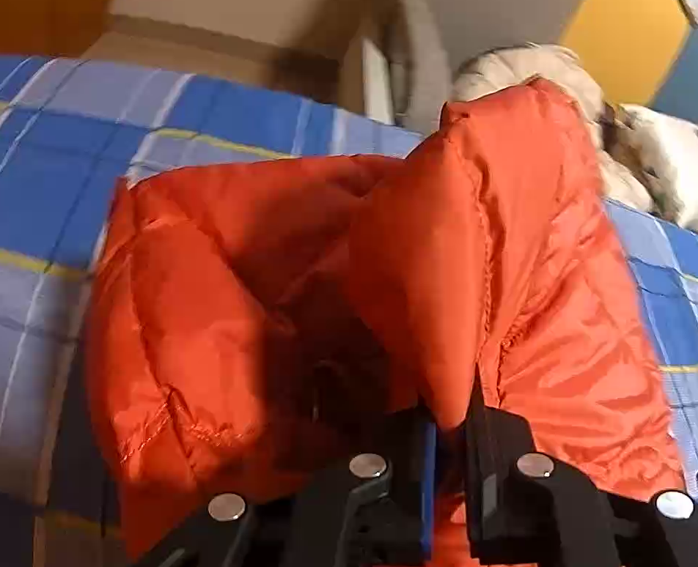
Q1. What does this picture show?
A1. It shows a black gripper at a puffy orange-red quilted item spread on a blue checked cloth.

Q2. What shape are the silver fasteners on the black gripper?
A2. They are round.

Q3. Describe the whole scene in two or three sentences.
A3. A bright orange-red quilted, puffy item lies on a blue checked sheet, with the black jaws of a gripper reaching in from the bottom edge. Some whitish, rumpled soft items sit behind it at the upper right. The background includes a wall with grey and yellow areas.

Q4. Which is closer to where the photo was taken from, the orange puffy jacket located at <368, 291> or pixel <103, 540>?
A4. The orange puffy jacket located at <368, 291>.

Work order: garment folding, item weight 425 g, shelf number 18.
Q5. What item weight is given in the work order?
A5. The item weight is given as 425 g.

